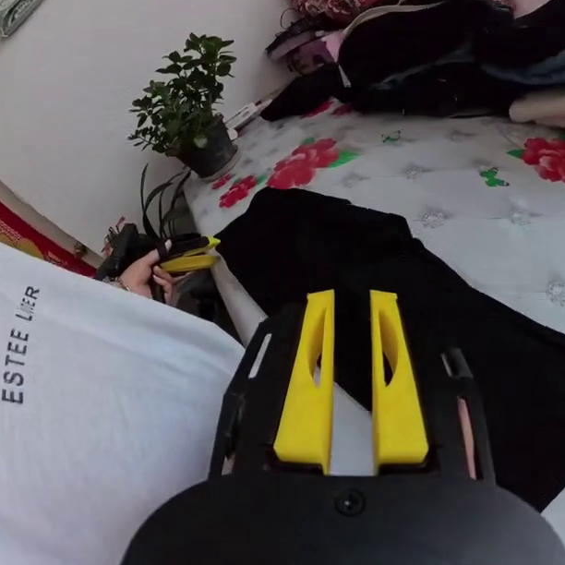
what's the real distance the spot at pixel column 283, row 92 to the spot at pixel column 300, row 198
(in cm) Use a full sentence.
Between the spot at pixel column 283, row 92 and the spot at pixel column 300, row 198, the distance is 69.0 cm.
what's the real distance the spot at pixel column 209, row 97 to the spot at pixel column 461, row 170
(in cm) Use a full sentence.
Between the spot at pixel column 209, row 97 and the spot at pixel column 461, row 170, the distance is 78.6 cm.
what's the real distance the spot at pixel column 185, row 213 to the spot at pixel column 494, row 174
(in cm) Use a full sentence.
Between the spot at pixel column 185, row 213 and the spot at pixel column 494, row 174, the distance is 101.5 cm.
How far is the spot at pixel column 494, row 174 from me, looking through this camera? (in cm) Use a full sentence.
The depth of the spot at pixel column 494, row 174 is 29.4 cm.
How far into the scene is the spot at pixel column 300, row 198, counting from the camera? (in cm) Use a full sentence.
The camera is separated from the spot at pixel column 300, row 198 by 48.5 cm.
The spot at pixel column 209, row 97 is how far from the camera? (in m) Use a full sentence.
The spot at pixel column 209, row 97 appears at a camera distance of 0.728 m.
